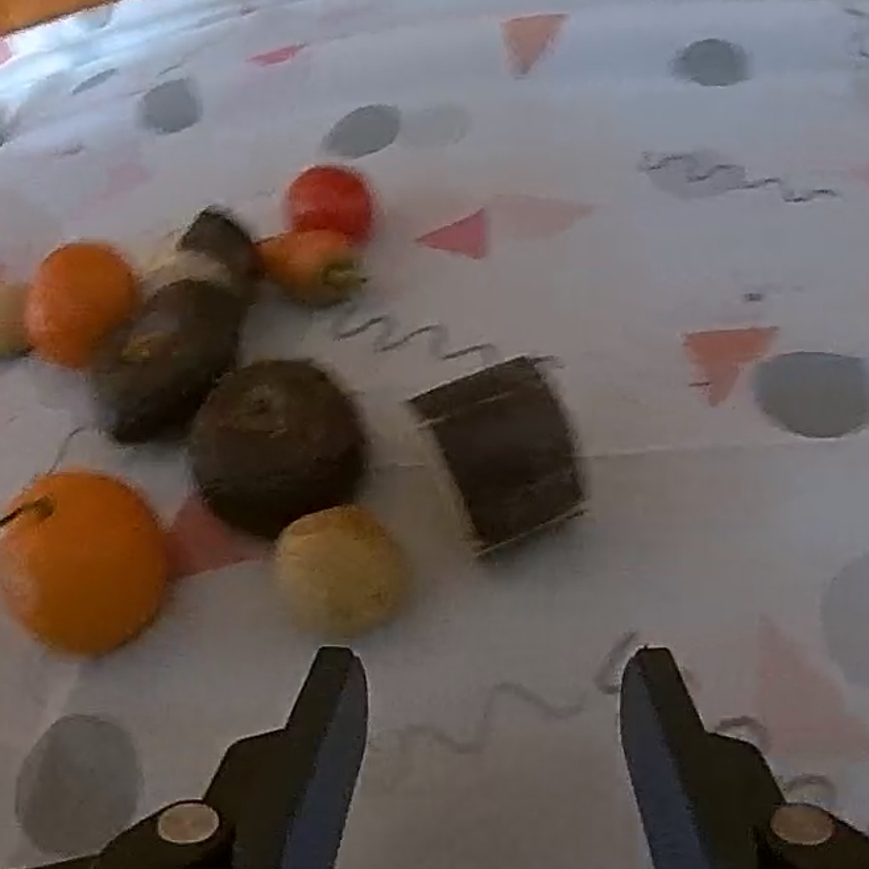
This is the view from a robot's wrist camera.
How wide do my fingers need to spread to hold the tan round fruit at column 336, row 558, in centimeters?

2.5 cm

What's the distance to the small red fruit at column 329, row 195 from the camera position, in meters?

0.240 m

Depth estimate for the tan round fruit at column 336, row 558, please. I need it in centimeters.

15.1 cm

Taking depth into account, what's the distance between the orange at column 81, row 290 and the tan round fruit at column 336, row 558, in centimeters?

12.8 cm

